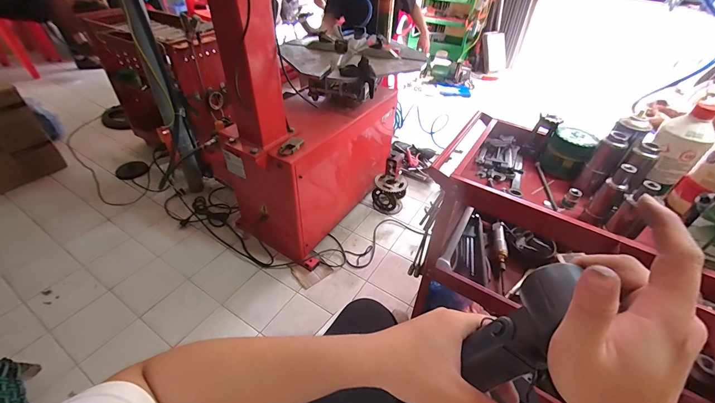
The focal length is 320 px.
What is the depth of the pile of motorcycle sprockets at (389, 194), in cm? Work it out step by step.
Edge pixels: (389, 174), (389, 215)
Actual size ~ 21.0 cm
Size in pixels = 215 - 174 = 41 px
Depth = focal length * actual size / size in pixels = 320 * 21.0 / 41 = 163.9 cm
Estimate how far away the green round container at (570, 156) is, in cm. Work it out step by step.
Edge pixels: (581, 129), (552, 176)
Actual size ~ 13.9 cm
Size in pixels = sqrt((581 - 552)**2 + (176 - 129)**2) = 55 px
Depth = focal length * actual size / size in pixels = 320 * 13.9 / 55 = 80.9 cm
